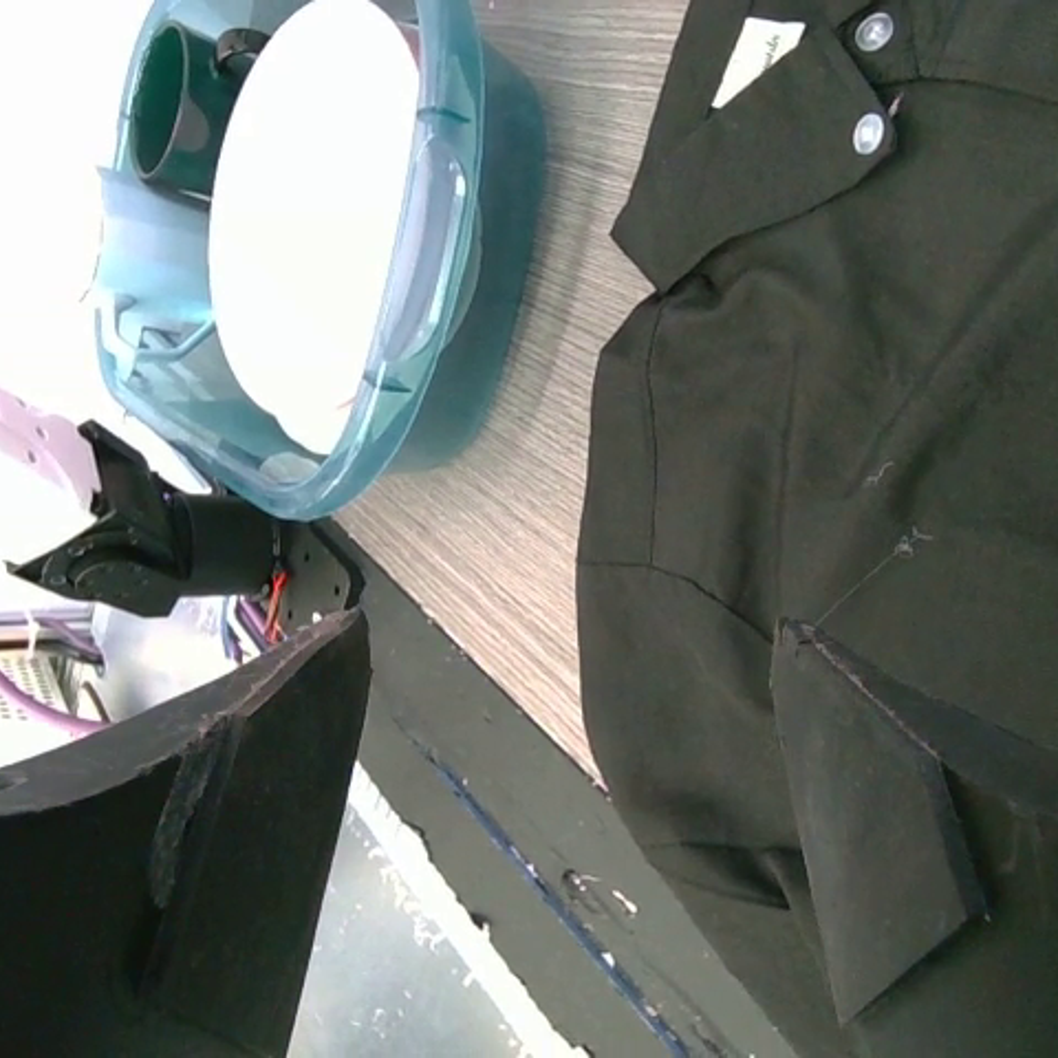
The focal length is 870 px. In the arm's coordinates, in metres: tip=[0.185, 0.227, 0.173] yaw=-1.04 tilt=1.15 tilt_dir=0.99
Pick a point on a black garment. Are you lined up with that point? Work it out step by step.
Black garment: pixel (933, 560)
Spot straight below the gripper: (934, 622)
Error right in the picture ≈ 0.001 m
Error up in the picture ≈ 0.019 m
Picture right, in the arm's axes = (cos(yaw), sin(yaw)) = (cos(-1.04), sin(-1.04)) = (0.506, -0.862)
Picture up, in the arm's axes = (-sin(yaw), cos(yaw)) = (0.862, 0.506)
Move = error right × picture right + error up × picture up = 0.001 × (0.506, -0.862) + 0.019 × (0.862, 0.506) = (0.017, 0.009) m
Target = tip + move = (0.185, 0.227) + (0.017, 0.009) = (0.202, 0.236) m
Length of the move = √(0.017² + 0.009²) = 0.019 m
Lined up (within 0.02 m)? 0.019 < 0.02, so yes
